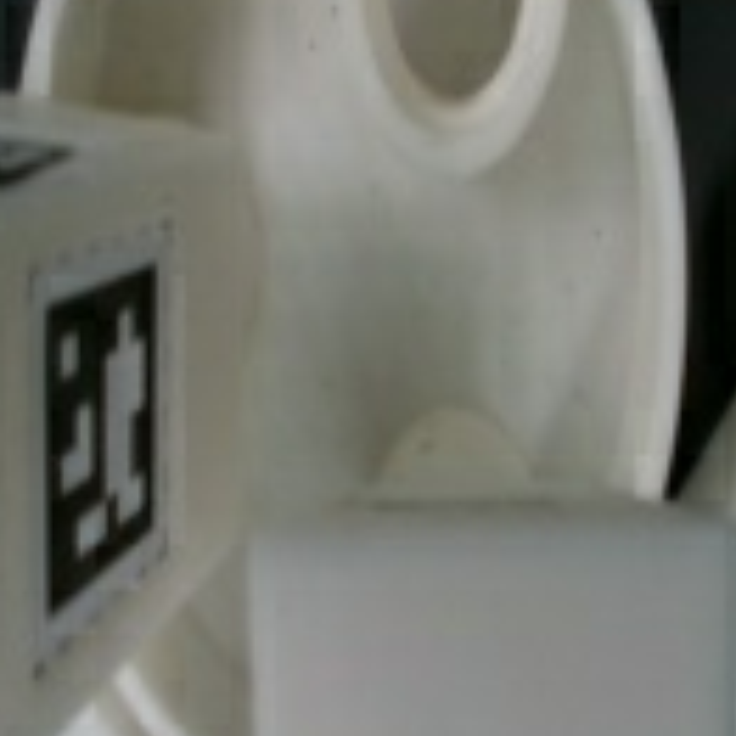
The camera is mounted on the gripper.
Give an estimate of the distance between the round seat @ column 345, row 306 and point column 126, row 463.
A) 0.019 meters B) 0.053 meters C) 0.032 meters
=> B)
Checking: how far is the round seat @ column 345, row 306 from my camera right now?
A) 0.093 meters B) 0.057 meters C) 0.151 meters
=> C)
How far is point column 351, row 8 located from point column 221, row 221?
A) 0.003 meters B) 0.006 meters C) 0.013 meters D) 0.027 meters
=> D)
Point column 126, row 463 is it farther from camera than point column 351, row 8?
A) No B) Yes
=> A)
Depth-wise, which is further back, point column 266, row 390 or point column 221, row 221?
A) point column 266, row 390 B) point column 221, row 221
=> A)
